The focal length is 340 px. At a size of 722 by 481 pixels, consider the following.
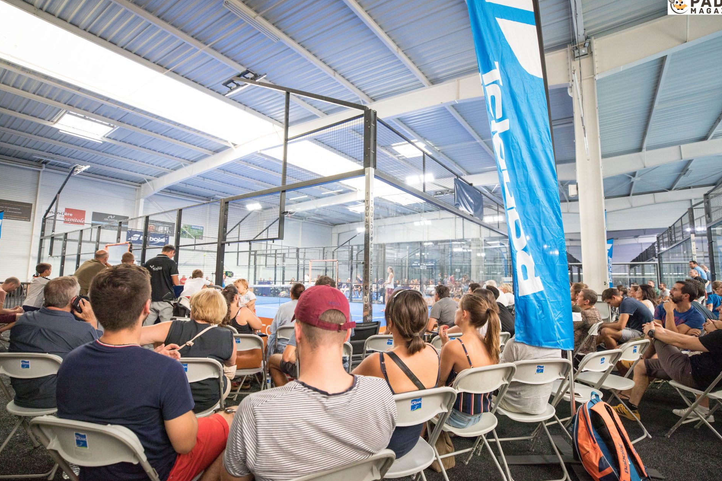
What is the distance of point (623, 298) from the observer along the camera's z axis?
4.91 m

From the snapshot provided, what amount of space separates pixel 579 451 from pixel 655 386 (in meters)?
3.15

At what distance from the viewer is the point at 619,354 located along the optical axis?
2.68m

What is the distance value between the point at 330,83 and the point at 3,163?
12.6 m

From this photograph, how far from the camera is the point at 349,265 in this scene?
1210 cm

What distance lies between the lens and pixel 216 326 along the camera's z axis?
7.77 ft

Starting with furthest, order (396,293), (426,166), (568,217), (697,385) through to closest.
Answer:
1. (568,217)
2. (426,166)
3. (697,385)
4. (396,293)

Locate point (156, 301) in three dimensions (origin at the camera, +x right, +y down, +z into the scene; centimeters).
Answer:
(-337, 102, 564)

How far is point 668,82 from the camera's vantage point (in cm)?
708

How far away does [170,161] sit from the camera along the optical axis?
41.5 feet

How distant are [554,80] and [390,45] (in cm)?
315

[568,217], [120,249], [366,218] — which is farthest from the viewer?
[568,217]

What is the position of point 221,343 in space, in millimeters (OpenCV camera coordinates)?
(-953, 708, 2328)

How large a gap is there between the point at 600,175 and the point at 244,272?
1722 centimetres

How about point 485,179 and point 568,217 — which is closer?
point 485,179

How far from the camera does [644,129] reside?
911 cm

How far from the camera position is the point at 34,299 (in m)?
4.70

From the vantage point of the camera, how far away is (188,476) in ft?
4.47

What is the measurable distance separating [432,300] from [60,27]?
890 cm

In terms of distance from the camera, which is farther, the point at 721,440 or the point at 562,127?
the point at 562,127

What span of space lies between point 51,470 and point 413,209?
886 centimetres

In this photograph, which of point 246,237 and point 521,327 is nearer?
point 521,327

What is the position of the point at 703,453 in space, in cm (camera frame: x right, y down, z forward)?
(267, 166, 258)
